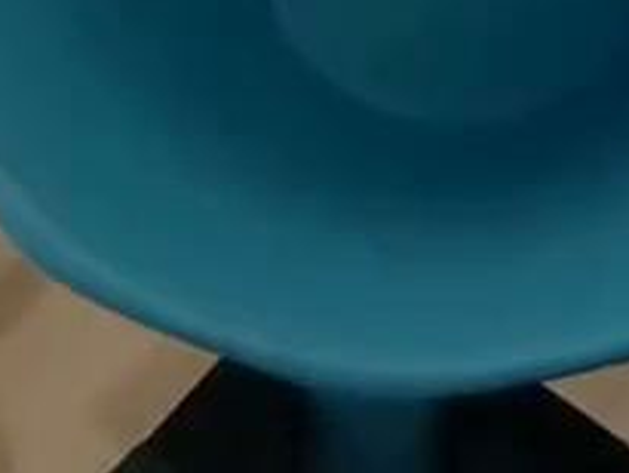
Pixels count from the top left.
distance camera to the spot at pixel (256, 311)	7 cm
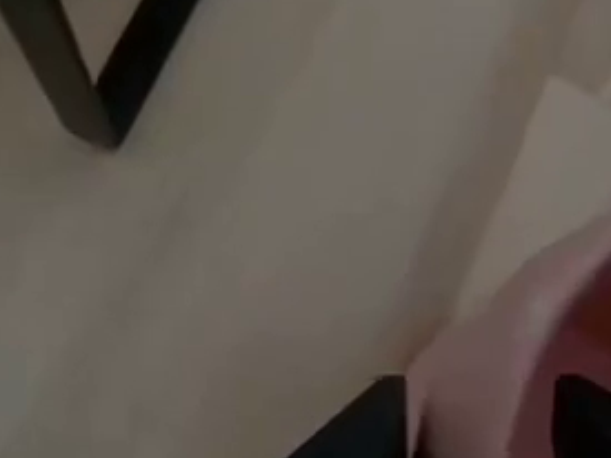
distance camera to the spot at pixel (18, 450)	16 cm
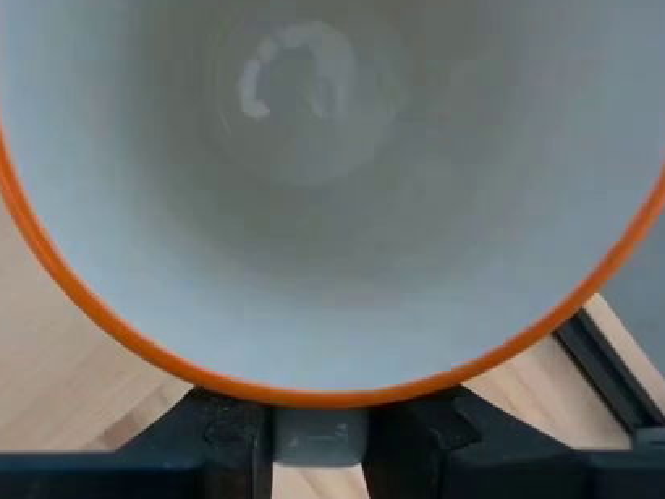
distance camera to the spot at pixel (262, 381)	7 cm
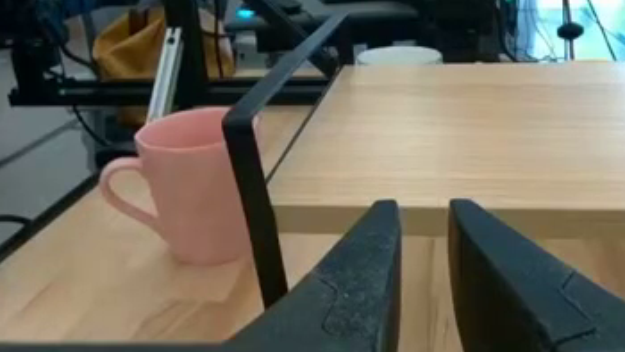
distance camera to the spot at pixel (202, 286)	42 cm
